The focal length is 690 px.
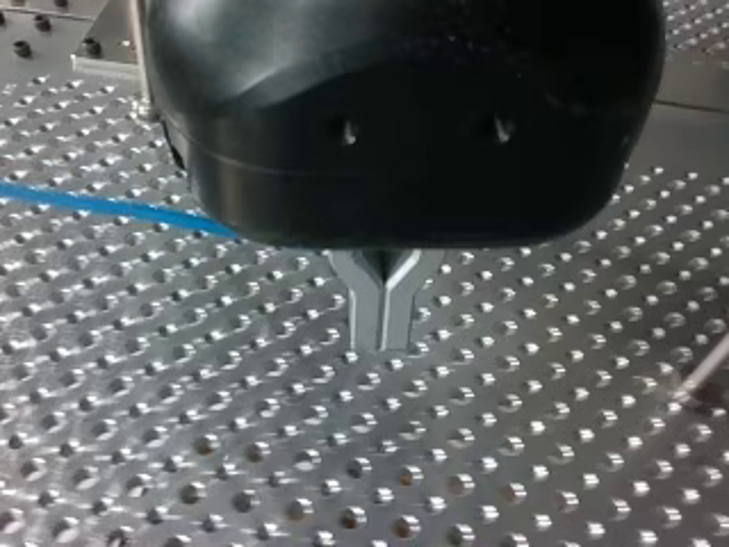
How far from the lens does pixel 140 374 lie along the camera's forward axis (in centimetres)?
27.9

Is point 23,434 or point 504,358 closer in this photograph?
point 23,434

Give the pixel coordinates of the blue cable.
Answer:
[44, 199]

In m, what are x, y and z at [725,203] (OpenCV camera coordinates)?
(0.200, -0.038, 0.399)

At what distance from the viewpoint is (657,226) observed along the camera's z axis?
0.380m

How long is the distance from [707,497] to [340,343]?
0.519 feet

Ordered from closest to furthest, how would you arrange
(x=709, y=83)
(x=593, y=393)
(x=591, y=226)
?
(x=593, y=393), (x=591, y=226), (x=709, y=83)

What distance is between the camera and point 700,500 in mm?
277

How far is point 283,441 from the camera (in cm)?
27.0

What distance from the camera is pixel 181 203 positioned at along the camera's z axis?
0.348 metres

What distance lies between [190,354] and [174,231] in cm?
7.4

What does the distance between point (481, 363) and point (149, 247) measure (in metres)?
0.164

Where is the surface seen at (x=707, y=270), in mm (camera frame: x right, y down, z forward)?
(173, -1, 363)

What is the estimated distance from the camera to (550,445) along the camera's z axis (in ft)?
0.934

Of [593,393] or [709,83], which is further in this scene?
[709,83]

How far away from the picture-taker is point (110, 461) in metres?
0.254

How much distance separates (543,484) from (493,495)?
0.069 feet

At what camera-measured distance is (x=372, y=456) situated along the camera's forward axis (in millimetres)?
271
